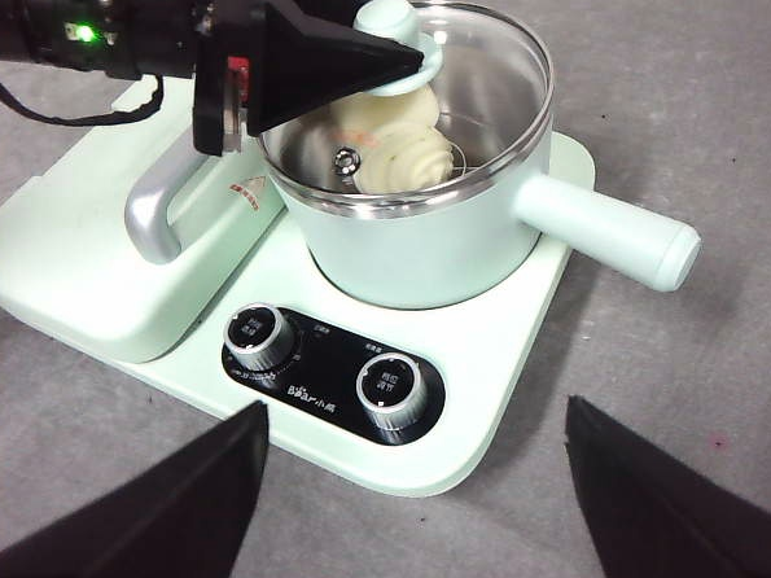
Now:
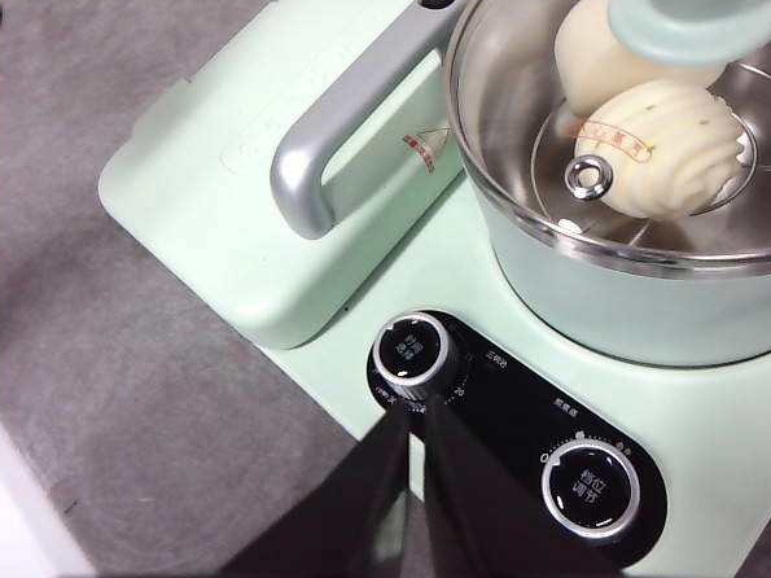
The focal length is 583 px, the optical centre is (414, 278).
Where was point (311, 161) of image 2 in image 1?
[157, 200]
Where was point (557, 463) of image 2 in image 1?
[366, 373]
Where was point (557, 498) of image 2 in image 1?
[367, 394]
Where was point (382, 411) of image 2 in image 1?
[238, 385]
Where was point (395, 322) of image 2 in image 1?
[239, 312]
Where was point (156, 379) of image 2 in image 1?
[27, 436]
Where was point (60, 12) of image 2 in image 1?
out of view
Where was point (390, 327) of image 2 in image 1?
[235, 317]
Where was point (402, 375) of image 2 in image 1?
[249, 347]
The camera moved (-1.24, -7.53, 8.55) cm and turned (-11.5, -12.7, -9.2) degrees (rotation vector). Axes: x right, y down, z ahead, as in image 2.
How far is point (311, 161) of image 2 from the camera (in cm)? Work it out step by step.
In image 1: (157, 200)
Lens distortion: small
Without the rotation = (157, 200) rotated by (11.5, 12.7, 9.2) degrees = (315, 55)
Shift in y = 55 − 161 = -106 px
Pixels from centre = 55 − 278 = -223 px
Depth = (focal length × move down − pixels from centre × move ahead) / shift = (583 × (-7.53) − (-223) × 8.55) / (-106) = (-4389.99 − (-1906.65)) / (-106) = -2483.34 / (-106) = 23.4 cm
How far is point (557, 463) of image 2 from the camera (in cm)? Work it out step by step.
In image 1: (366, 373)
Lens distortion: small
Without the rotation = (366, 373) rotated by (11.5, 12.7, 9.2) degrees = (490, 257)
Shift in y = 257 − 463 = -206 px
Pixels from centre = 257 − 278 = -21 px
Depth = (focal length × move down − pixels from centre × move ahead) / shift = (583 × (-7.53) − (-21) × 8.55) / (-206) = (-4389.99 − (-179.55)) / (-206) = -4210.44 / (-206) = 20.4 cm
